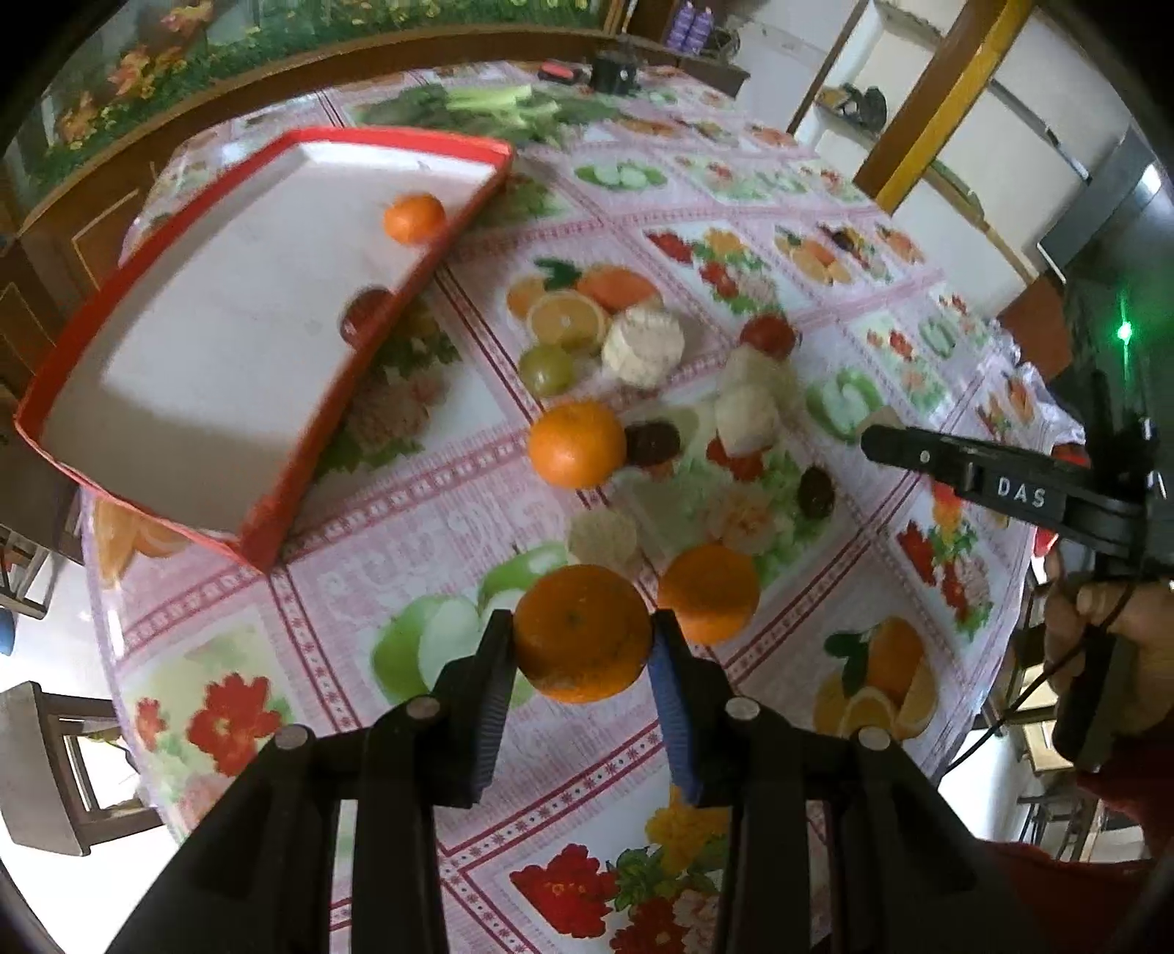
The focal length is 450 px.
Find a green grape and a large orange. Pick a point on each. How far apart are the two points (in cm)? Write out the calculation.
Green grape: at (544, 369), depth ≈ 17.6 cm
Large orange: at (577, 442), depth ≈ 15.2 cm
Difference in the image plane ≈ 3.6 cm
Depth difference = 17.6 - 15.2 = 2.4 cm
Distance = √(difference in the image plane² + depth difference²) = √(3.6² + 2.4²) = 4.3 cm
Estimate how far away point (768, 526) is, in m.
0.190
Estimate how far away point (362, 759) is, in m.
0.065
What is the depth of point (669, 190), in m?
0.294
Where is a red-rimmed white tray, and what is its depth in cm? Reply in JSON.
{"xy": [250, 385], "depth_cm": 15.1}
